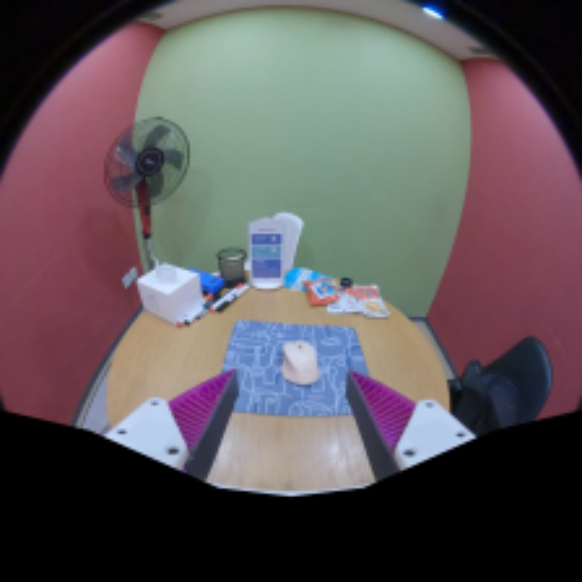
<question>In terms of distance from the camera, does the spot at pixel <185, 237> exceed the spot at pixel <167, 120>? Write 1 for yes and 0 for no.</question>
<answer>1</answer>
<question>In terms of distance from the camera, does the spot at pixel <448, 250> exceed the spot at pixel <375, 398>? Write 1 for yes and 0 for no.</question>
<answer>1</answer>
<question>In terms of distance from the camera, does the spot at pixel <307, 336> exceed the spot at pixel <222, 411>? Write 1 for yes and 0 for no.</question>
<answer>1</answer>
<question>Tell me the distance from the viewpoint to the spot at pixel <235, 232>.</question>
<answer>Along the camera's viewing axis, the spot at pixel <235, 232> is 55.2 inches out.</answer>
